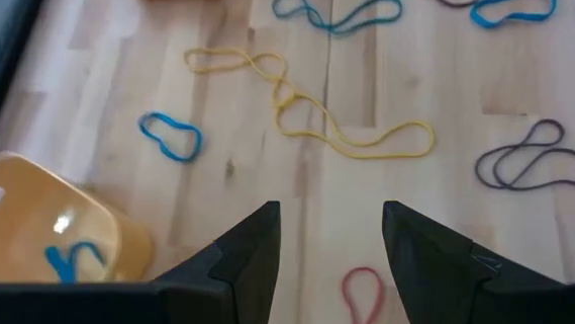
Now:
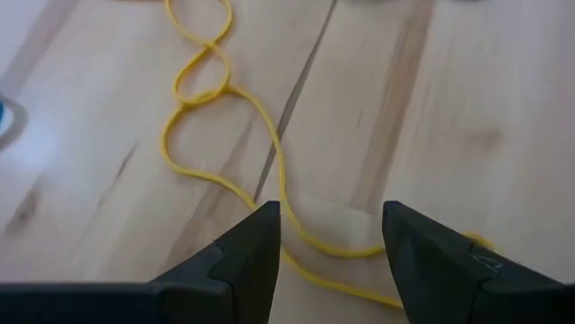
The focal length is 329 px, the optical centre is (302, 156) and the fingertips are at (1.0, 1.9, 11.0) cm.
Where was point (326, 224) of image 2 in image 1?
[356, 135]
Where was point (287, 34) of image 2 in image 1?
[313, 63]
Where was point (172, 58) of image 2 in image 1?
[264, 89]
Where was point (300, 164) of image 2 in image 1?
[338, 115]
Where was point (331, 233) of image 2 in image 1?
[360, 138]
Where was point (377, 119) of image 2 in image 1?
[364, 88]
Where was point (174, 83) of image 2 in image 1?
[270, 99]
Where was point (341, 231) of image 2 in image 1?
[363, 136]
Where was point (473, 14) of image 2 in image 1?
[395, 29]
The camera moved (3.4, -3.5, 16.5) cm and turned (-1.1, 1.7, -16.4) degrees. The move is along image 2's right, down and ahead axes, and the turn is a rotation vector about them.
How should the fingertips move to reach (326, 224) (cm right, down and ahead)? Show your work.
Match in image 1: (356, 135)
Lens distortion: small
Without the rotation = (356, 135) rotated by (1.1, -1.7, 16.4) degrees = (351, 144)
Shift in y = 144 - 224 = -80 px
Pixels from centre = 144 - 156 = -12 px
Depth = (focal length × move down - pixels from centre × move ahead) / shift = (329 × (-3.5) - (-12) × 16.5) / (-80) = (-1151.5 - (-198)) / (-80) = -953.5 / (-80) = 11.9 cm
Right of the camera = (x - centre x) × depth / focal length = (326 - 302) × 11.9 / 329 = 0.9 cm
Down from the camera = (y - centre y) × depth / focal length = (224 - 156) × 11.9 / 329 = 2.5 cm
From the fingertips = (right, down, depth) - fingertips = (0.9, 2.5, 11.9) - (1.0, 1.9, 11.0) = (-0.1, 0.6, 0.9) cm
Would closing now pinch that exact spot? maybe
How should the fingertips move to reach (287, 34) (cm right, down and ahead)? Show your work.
Match in image 1: (313, 63)
Lens distortion: small
Without the rotation = (313, 63) rotated by (1.1, -1.7, 16.4) degrees = (330, 62)
Shift in x = 330 - 287 = 43 px
Pixels from centre = 330 - 302 = 28 px
Depth = (focal length × move right - pixels from centre × move ahead) / shift = (329 × 3.4 - 28 × 16.5) / 43 = (1118.6 - 462) / 43 = 656.6 / 43 = 15.3 cm
Right of the camera = (x - centre x) × depth / focal length = (287 - 302) × 15.3 / 329 = -0.7 cm
Down from the camera = (y - centre y) × depth / focal length = (34 - 156) × 15.3 / 329 = -5.7 cm
From the fingertips = (right, down, depth) - fingertips = (-0.7, -5.7, 15.3) - (1.0, 1.9, 11.0) = (-1.7, -7.6, 4.3) cm
Would closing now pinch that exact spot? no
